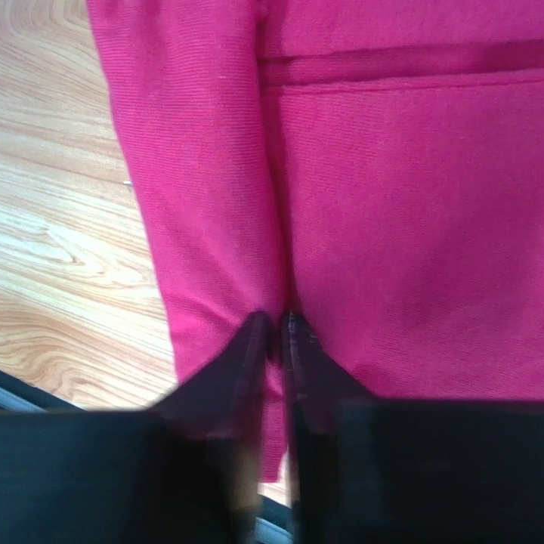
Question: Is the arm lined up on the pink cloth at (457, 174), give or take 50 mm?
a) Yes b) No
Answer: b) No

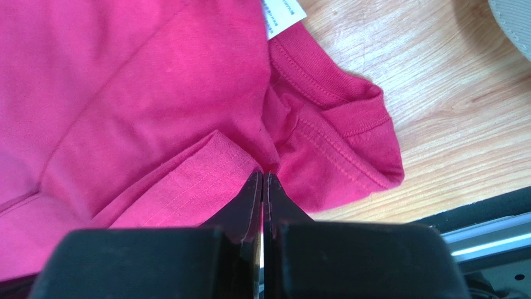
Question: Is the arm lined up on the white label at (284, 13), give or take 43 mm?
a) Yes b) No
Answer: b) No

